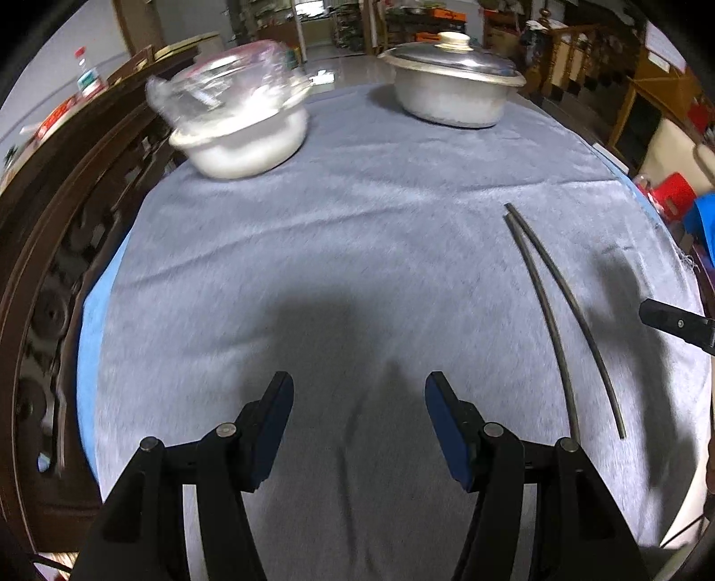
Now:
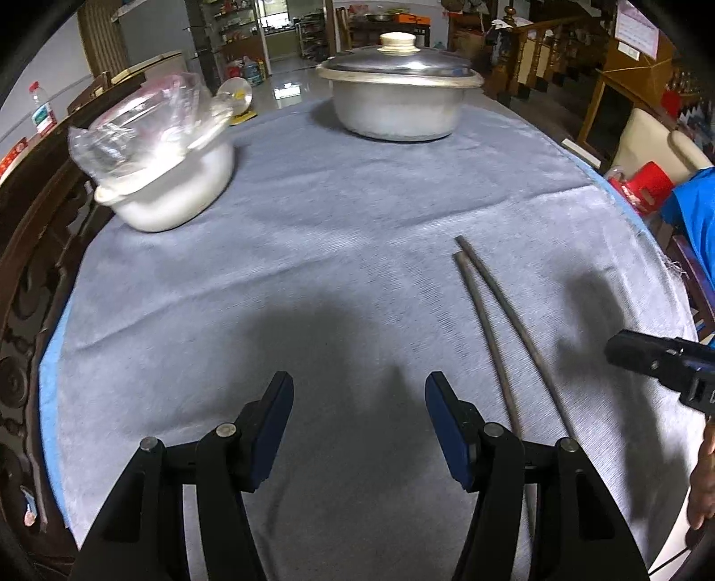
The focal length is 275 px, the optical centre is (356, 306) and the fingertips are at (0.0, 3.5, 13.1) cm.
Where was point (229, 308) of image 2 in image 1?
[315, 239]
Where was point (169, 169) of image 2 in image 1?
[261, 120]
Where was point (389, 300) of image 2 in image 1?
[457, 242]
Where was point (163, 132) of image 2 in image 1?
[256, 88]
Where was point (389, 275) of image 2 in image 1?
[455, 223]
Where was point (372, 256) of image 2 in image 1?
[441, 208]
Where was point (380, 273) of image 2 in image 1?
[448, 222]
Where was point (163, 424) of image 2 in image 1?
[228, 342]
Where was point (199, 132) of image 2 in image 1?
[289, 93]
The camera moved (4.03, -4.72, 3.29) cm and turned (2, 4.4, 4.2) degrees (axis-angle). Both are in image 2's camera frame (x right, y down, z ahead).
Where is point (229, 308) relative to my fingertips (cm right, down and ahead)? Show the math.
In image 1: (315, 239)
Lens distortion: too large to triangulate
Depth ≈ 19.2 cm
Right of the camera ≈ -9.6 cm
Down from the camera ≈ 0.1 cm
From the fingertips = (right, down, depth) - fingertips = (-9.6, 0.1, 19.2) - (0.0, 3.5, 13.1) = (-9.6, -3.4, 6.1) cm
Between the fingers? no
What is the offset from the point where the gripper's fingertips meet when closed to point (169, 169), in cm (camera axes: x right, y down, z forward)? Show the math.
In image 1: (261, 120)
Lens distortion: too large to triangulate
Depth ≈ 17.1 cm
Right of the camera ≈ -16.0 cm
Down from the camera ≈ -11.7 cm
From the fingertips = (right, down, depth) - fingertips = (-16.0, -11.7, 17.1) - (0.0, 3.5, 13.1) = (-16.0, -15.2, 4.0) cm
Between the fingers? no
